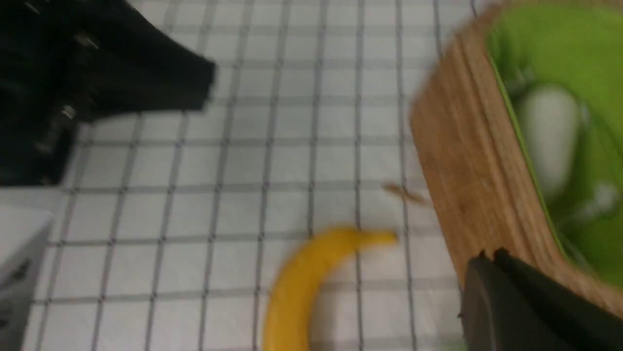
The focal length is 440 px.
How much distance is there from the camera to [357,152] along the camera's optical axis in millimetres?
388

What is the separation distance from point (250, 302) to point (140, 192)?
130mm

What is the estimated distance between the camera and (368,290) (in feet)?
1.165

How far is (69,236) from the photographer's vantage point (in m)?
0.349

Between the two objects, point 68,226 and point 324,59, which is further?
point 324,59

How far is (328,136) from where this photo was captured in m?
0.396

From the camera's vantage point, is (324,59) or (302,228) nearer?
(302,228)

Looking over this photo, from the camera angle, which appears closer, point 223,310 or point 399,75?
point 223,310

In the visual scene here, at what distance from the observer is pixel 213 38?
1.440ft

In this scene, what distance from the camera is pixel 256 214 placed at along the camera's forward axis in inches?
14.35

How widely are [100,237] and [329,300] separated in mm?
186

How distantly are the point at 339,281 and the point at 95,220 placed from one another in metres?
0.201

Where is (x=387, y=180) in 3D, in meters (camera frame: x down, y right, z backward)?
(-0.003, 0.057, -0.378)

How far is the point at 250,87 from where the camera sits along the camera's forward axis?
0.414 m

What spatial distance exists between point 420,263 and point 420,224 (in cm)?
3.3

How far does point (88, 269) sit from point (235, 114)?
0.570ft

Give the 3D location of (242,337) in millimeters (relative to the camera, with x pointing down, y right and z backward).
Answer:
(113, -58, -326)

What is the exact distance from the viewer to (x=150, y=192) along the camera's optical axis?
14.44 inches

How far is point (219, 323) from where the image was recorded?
0.329m

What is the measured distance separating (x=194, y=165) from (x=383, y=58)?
208 mm

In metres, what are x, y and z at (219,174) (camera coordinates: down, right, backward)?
(-0.008, -0.086, -0.375)
